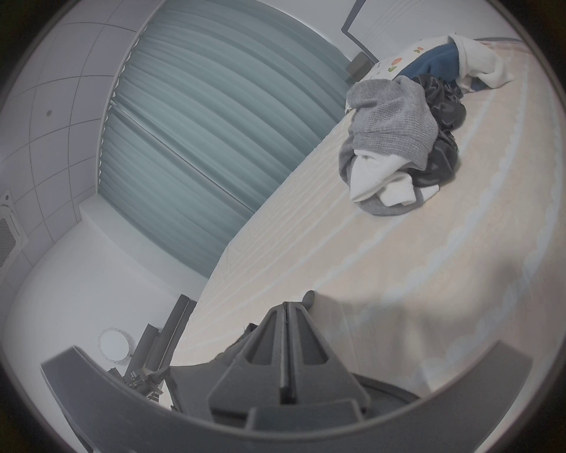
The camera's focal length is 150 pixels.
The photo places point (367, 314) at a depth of 0.13 meters.
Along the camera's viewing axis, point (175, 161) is 1.37 meters out.
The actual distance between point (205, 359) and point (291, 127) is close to 1.58 meters.
